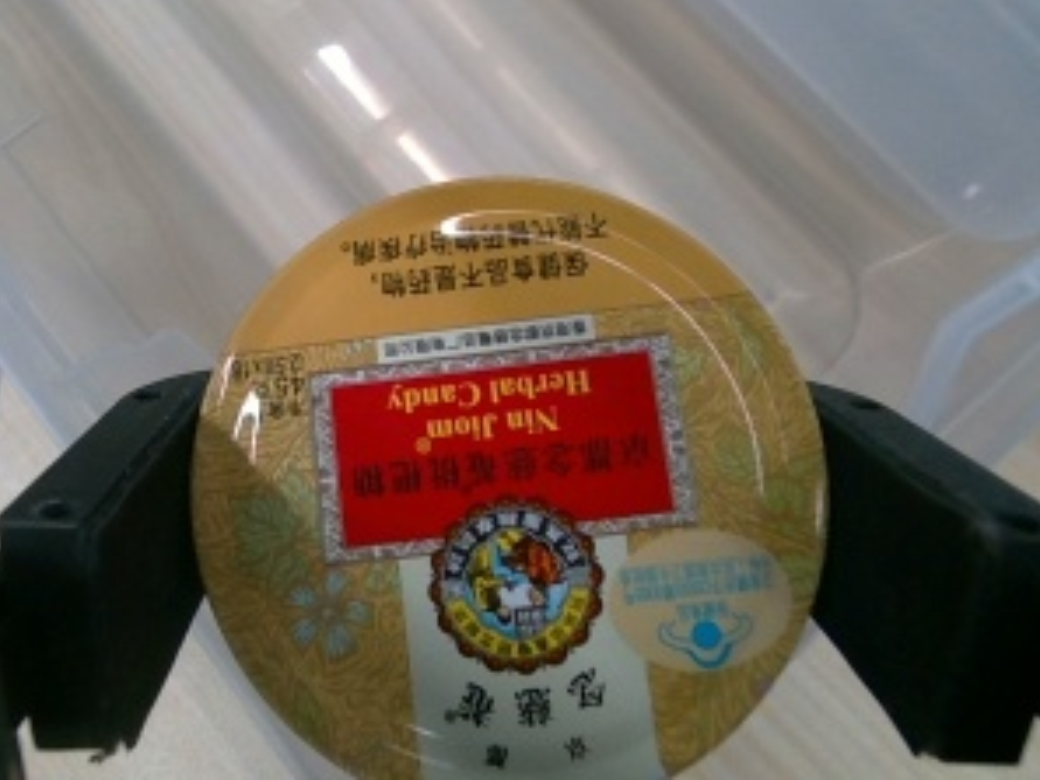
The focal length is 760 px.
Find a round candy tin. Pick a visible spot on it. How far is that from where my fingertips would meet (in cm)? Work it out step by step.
Where the fingertips would meet: at (475, 404), depth ≈ 11.2 cm
Round candy tin: at (512, 456), depth ≈ 7.7 cm
Forward = object depth - fingertip depth = 7.7 - 11.2 = -3.5 cm
Right of the fingertips ≈ 0.1 cm
Down from the fingertips ≈ 0.3 cm
Total distance = √(forward² + right² + down²) = √((-3.5)² + 0.1² + 0.3²) = 3.5 cm
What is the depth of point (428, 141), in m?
0.24
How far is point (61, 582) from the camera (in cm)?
6.3
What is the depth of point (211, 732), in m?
0.20
